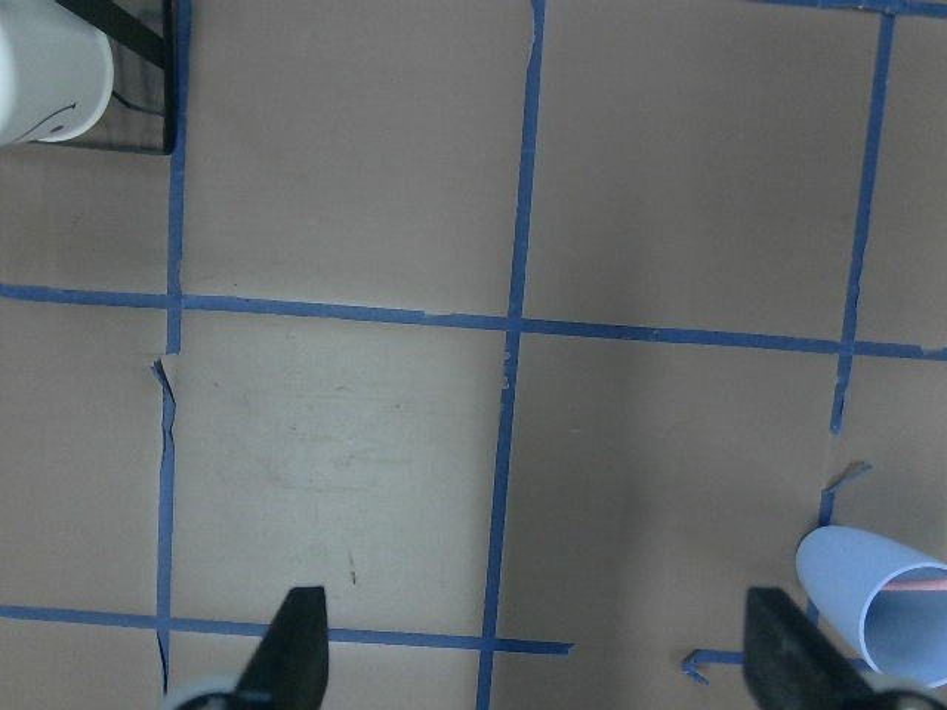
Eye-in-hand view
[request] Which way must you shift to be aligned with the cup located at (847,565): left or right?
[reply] right
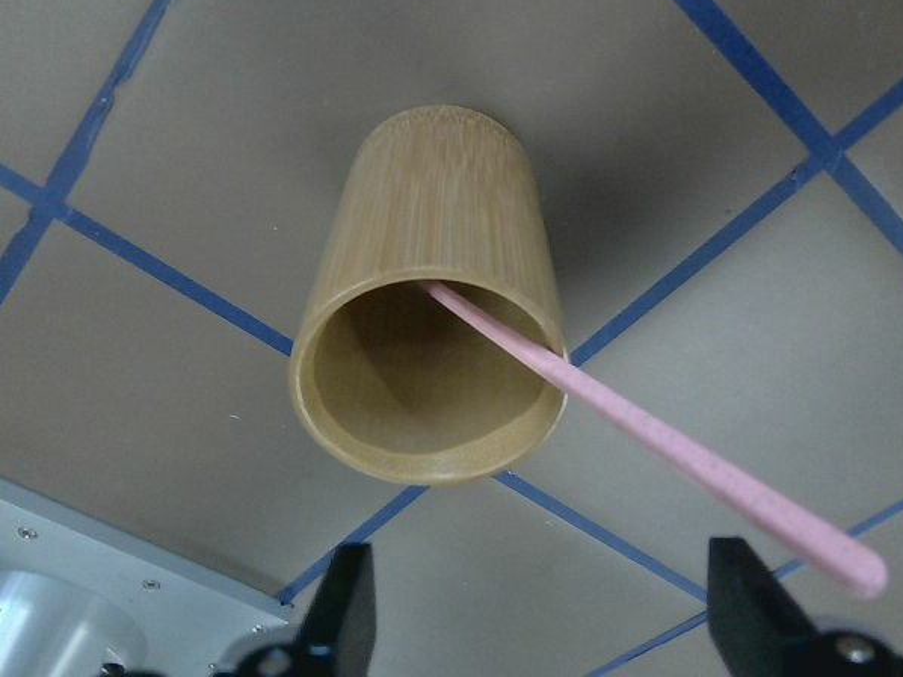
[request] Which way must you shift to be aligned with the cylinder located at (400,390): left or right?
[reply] left
